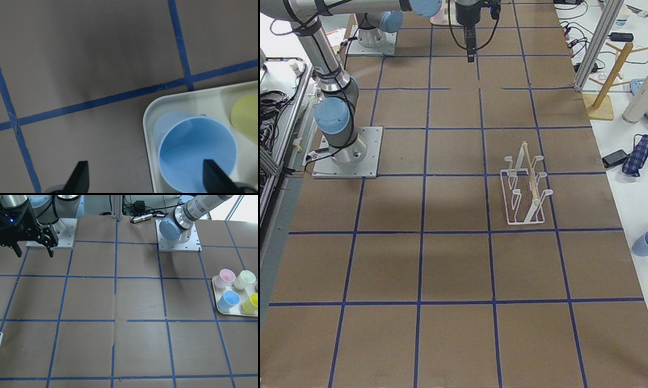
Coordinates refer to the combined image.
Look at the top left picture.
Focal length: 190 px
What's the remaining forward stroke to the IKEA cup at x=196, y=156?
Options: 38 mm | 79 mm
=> 79 mm
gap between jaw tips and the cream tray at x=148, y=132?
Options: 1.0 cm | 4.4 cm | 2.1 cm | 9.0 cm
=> 9.0 cm
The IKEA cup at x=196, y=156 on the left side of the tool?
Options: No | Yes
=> No
